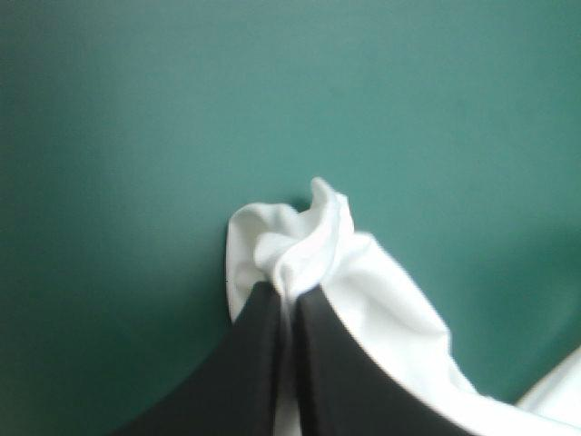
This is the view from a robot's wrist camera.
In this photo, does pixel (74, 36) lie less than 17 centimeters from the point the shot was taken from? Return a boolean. false
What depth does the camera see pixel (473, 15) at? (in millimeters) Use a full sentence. Relative to the camera, pixel (473, 15) sits at a depth of 354 millimeters.
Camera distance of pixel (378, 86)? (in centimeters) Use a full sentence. Along the camera's viewing axis, pixel (378, 86) is 31.5 centimeters out.
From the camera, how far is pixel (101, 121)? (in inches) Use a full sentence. Measured from the camera, pixel (101, 121) is 10.1 inches away.
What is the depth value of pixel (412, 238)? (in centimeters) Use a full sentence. Seen from the camera, pixel (412, 238) lies at a depth of 29.0 centimeters.
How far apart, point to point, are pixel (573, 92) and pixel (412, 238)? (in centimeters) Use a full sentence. The 3D distance between pixel (573, 92) and pixel (412, 238) comes to 19.8 centimeters.
